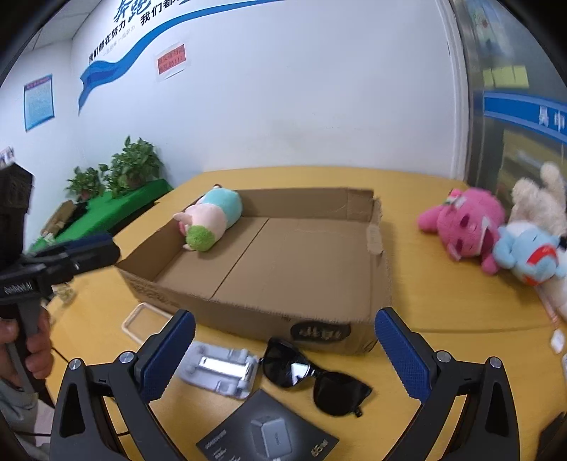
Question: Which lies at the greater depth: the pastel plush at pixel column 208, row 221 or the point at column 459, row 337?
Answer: the pastel plush at pixel column 208, row 221

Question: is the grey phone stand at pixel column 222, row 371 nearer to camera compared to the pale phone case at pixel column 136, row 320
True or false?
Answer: true

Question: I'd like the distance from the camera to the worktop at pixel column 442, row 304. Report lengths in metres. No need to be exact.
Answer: 0.28m

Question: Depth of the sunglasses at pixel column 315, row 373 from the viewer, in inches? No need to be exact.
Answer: 8in

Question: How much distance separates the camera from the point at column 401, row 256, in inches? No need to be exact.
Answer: 15in

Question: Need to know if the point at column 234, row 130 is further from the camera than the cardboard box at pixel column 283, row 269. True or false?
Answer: true

